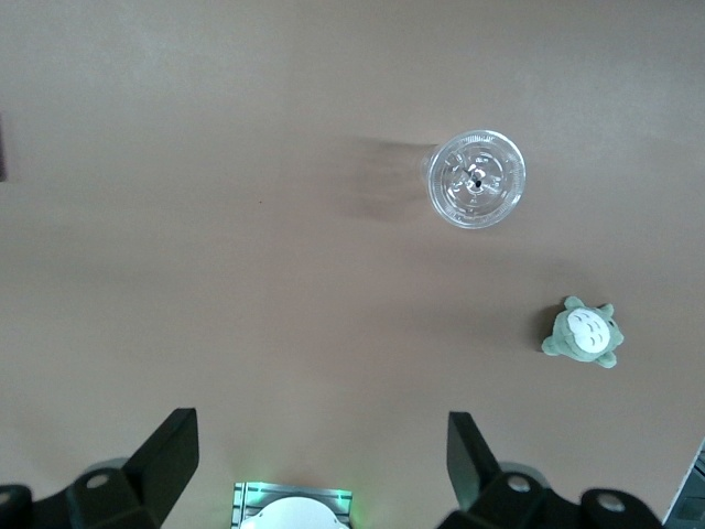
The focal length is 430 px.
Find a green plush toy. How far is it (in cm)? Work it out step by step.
Location: (586, 335)
Edge pixels: (554, 324), (622, 339)
Size in the image = √((622 − 554)² + (339 − 324)²) = 70 px
Physical size ≈ 10.0 cm
Depth = focal length × physical size ÷ size in the image = 430 × 10.0 ÷ 70 = 61.4 cm
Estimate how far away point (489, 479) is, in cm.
11.2
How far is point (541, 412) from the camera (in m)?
0.689
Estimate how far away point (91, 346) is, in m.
0.615
